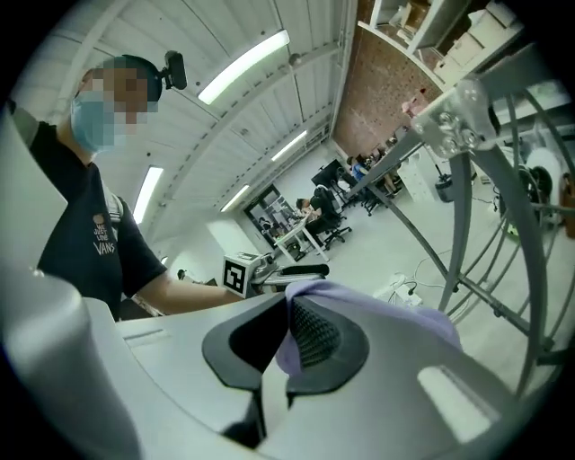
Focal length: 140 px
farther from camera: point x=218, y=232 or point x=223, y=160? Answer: point x=218, y=232
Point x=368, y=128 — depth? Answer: about 2.53 meters
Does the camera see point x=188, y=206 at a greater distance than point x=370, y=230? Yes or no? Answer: yes
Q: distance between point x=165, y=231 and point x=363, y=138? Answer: about 6.06 meters
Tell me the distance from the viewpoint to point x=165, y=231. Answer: about 3.04 meters
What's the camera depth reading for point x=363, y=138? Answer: about 3.03 meters
